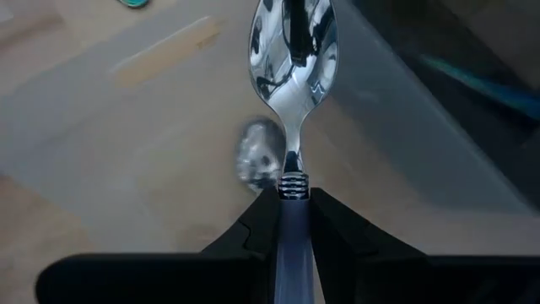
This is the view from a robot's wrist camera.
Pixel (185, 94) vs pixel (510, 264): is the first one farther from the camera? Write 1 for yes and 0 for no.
1
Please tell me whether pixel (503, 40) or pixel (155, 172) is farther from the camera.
pixel (503, 40)
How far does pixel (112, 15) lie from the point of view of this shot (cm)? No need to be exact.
19
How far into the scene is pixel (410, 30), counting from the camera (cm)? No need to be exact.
21
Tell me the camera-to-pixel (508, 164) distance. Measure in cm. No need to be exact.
19
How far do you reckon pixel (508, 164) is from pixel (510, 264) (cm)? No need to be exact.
21
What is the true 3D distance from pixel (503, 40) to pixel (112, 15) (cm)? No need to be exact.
28
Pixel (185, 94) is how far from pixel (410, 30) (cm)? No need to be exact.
18
